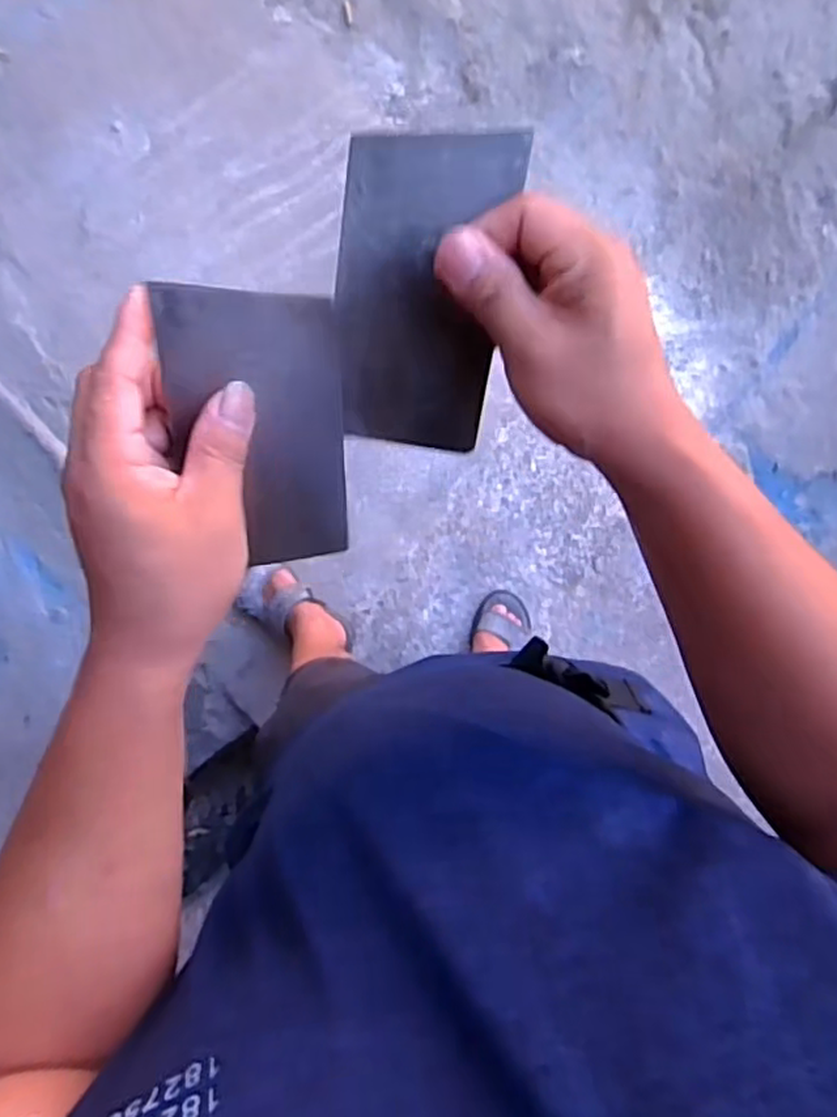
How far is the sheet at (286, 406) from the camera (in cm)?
33.5
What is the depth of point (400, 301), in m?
0.332
